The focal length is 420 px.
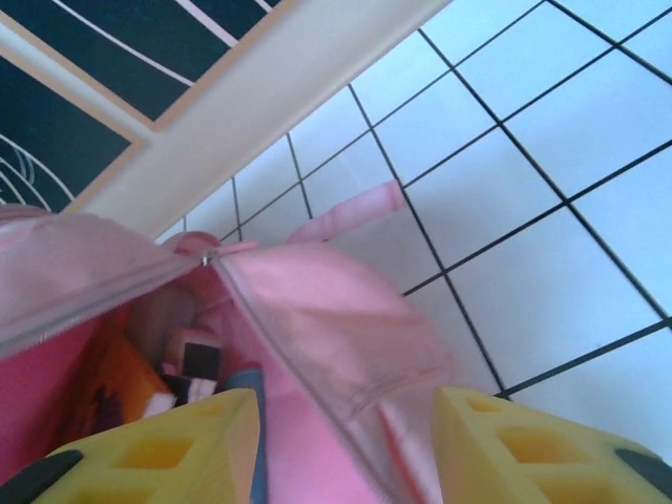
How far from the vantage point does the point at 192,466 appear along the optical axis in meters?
0.06

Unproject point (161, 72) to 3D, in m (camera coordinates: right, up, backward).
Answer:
(-0.203, 0.214, -0.479)

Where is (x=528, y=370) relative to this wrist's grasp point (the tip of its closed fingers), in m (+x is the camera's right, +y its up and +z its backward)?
(0.121, -0.038, -0.169)

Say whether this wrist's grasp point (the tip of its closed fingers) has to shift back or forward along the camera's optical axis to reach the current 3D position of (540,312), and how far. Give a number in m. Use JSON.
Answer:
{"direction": "forward", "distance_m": 0.180}

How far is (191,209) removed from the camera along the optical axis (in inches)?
23.86

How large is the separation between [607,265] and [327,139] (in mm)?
325

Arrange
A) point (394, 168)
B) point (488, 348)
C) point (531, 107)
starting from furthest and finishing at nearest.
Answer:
point (394, 168) → point (531, 107) → point (488, 348)

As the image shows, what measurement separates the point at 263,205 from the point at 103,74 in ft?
0.76

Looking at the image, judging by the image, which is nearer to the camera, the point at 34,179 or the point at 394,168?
the point at 394,168

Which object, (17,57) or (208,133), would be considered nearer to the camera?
(17,57)

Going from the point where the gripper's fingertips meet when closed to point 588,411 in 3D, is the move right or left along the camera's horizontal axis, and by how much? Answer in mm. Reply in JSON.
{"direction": "right", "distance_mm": 143}

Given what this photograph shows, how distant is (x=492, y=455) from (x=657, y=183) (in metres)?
0.28

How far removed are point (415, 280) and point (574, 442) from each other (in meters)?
0.28

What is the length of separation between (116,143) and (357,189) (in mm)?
332

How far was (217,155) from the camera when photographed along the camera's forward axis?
573mm

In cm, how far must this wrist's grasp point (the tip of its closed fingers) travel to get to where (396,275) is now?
26.4

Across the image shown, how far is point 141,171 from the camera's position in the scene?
0.57 meters

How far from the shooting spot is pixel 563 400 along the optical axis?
245 mm

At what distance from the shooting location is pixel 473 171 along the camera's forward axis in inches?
13.81

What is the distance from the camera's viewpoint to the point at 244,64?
1.617 ft

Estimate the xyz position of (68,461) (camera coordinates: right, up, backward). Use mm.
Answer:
(-40, -31, -62)

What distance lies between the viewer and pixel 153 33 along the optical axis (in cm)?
44.7

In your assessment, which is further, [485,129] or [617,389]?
[485,129]

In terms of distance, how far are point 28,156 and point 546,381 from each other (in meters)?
0.61

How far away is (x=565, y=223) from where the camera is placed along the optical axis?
288 mm

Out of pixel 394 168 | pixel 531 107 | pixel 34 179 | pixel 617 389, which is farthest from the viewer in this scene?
pixel 34 179

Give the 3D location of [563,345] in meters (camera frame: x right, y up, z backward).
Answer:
(0.142, -0.056, -0.257)
